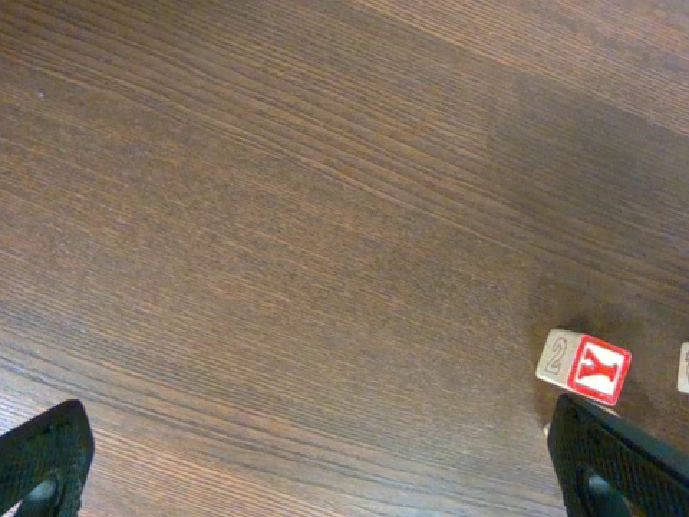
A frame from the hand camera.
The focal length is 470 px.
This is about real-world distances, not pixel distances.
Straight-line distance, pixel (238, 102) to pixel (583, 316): 24.0 cm.
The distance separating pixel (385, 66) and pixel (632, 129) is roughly 15.9 cm.
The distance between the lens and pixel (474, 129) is 28.3 cm.
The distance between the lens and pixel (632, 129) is 29.4 cm.
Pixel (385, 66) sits 28.0 cm from the camera.
